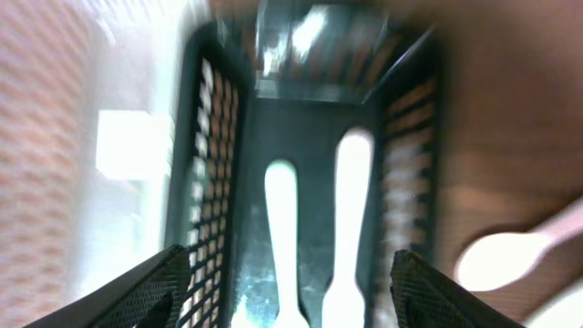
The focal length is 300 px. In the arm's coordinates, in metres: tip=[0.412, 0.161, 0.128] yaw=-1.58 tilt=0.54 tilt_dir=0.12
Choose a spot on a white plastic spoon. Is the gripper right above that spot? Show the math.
White plastic spoon: pixel (503, 255)
Spot straight below the gripper: (301, 227)
Offset right in the image ≈ 0.146 m
Offset up in the image ≈ -0.019 m
Image right, in the arm's axes = (cos(yaw), sin(yaw)) = (cos(-1.58), sin(-1.58)) = (-0.009, -1.000)
Image up, in the arm's axes = (-sin(yaw), cos(yaw)) = (1.000, -0.009)
Move = offset right × image right + offset up × image up = 0.146 × (-0.009, -1.000) + (-0.019) × (1.000, -0.009) = (-0.020, -0.146) m
New position = tip + move = (0.412, 0.161) + (-0.020, -0.146) = (0.392, 0.015) m
Length of the move = √((-0.020)² + (-0.146)²) = 0.147 m
Lined up (within 0.02 m)? 0.147 ≥ 0.02, so no
